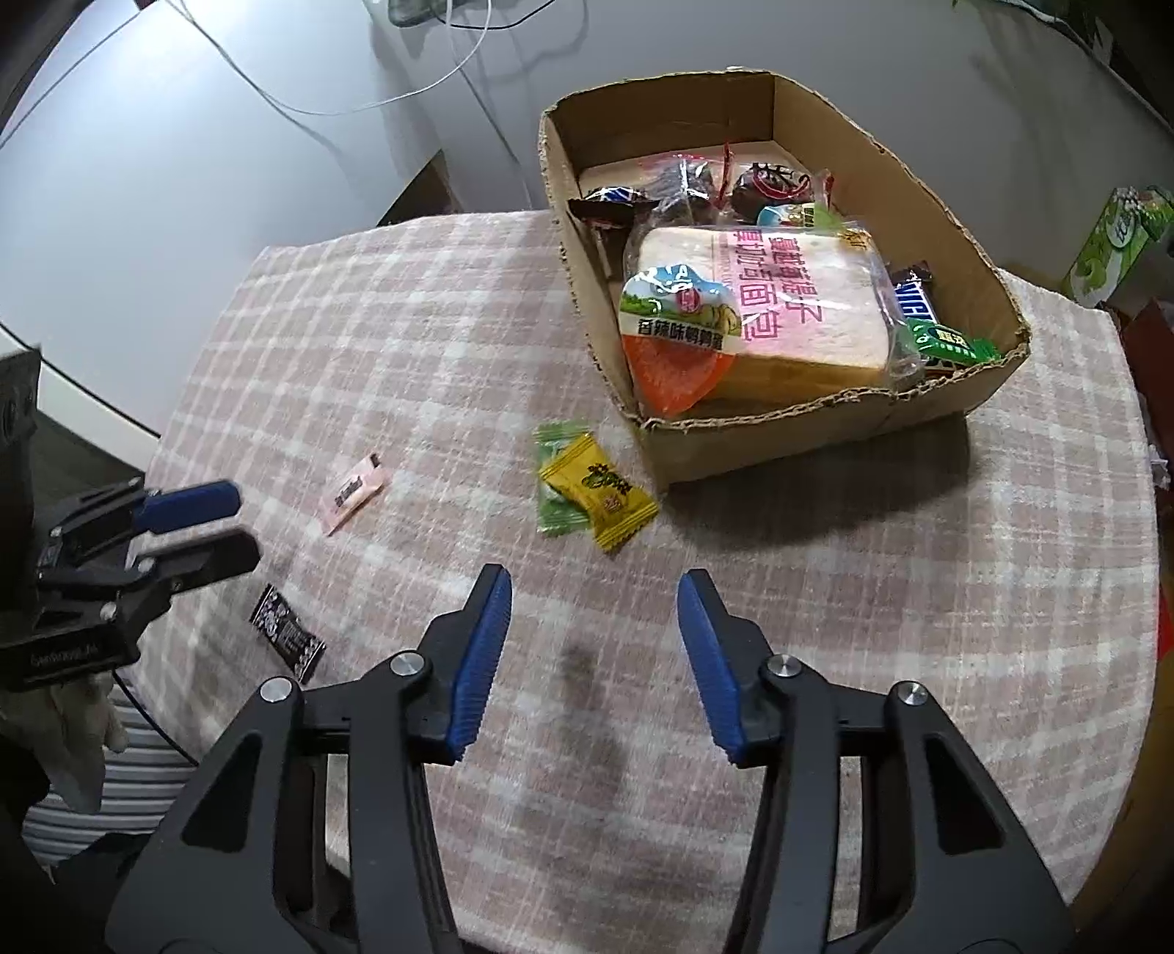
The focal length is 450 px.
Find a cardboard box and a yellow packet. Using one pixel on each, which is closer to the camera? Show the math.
Cardboard box: at (768, 117), depth ≈ 23.6 cm
Yellow packet: at (617, 508), depth ≈ 17.2 cm
Compare the depths: 17.2 < 23.6
Closer: yellow packet
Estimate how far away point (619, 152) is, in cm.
26.4
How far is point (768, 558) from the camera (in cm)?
16.1
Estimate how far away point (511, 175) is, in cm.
65.5
